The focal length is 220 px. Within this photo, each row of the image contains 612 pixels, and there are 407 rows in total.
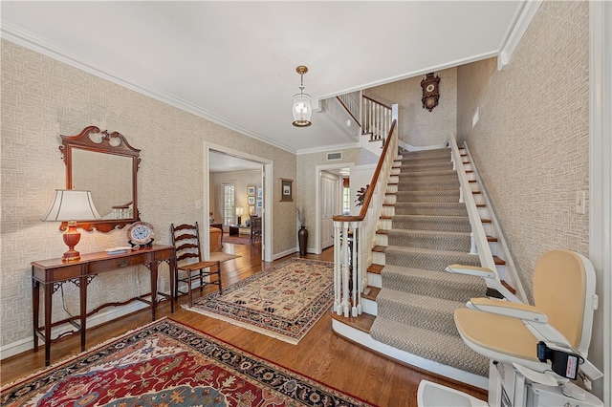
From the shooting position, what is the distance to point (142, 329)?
2197 mm

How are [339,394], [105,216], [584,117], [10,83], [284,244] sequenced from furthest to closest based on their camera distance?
[284,244] > [105,216] > [10,83] > [339,394] > [584,117]

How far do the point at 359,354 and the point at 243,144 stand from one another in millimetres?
3578

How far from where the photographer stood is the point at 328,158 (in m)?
5.26

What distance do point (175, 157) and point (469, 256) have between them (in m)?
3.60

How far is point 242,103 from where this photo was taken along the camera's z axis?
10.0 feet

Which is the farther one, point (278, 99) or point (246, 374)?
point (278, 99)

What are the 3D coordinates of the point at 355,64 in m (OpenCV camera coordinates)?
(0.49, -1.38, 2.22)

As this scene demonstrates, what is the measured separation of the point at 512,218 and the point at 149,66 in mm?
3691

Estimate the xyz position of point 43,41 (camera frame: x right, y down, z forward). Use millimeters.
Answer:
(-2205, -1361, 1876)

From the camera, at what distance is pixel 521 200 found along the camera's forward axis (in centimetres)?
176

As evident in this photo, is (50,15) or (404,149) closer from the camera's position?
(50,15)

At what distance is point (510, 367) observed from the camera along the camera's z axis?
3.35ft

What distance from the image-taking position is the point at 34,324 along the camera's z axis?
1.87 metres

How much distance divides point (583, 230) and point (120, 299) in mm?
3757

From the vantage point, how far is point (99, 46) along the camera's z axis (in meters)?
1.96

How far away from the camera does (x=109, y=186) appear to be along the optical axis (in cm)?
234

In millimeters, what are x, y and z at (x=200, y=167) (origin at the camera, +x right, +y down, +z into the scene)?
(-1559, -529, 3295)

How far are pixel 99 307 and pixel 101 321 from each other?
25 cm

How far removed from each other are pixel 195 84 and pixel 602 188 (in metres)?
3.29

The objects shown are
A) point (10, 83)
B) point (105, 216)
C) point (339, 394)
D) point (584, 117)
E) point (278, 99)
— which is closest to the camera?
point (584, 117)

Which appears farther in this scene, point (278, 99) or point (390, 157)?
point (390, 157)

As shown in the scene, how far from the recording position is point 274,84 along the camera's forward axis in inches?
101
